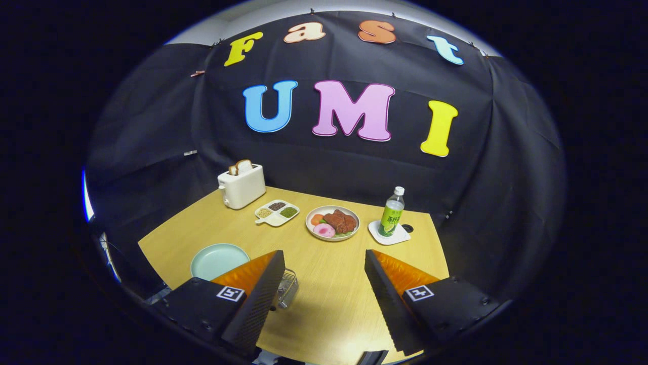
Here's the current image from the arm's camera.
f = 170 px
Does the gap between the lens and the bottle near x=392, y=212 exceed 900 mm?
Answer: No.
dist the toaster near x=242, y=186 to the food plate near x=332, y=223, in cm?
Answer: 43.1 cm.
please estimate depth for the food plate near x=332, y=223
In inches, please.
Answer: 23.3 in.
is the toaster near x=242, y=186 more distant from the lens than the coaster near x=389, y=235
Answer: Yes.
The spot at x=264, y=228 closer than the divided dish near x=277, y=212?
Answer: Yes.
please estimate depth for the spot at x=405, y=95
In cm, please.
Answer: 53.5 cm.
